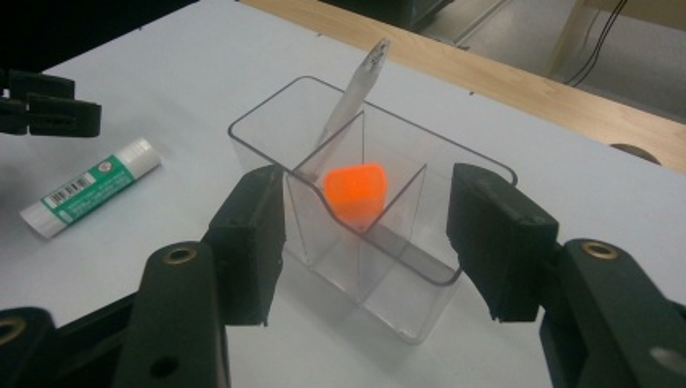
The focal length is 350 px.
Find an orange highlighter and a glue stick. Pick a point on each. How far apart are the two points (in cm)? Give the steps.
Orange highlighter: pixel (356, 181), depth ≈ 13.4 cm
Glue stick: pixel (86, 191), depth ≈ 25.8 cm
Offset in the image plane ≈ 19.5 cm
Depth offset = 25.8 − 13.4 = 12.4 cm
Straight-line distance = √(offset in the image plane² + depth offset²) = √(19.5² + 12.4²) = 23.1 cm
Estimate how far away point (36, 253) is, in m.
0.25
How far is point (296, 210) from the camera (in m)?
0.18
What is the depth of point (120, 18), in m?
0.55
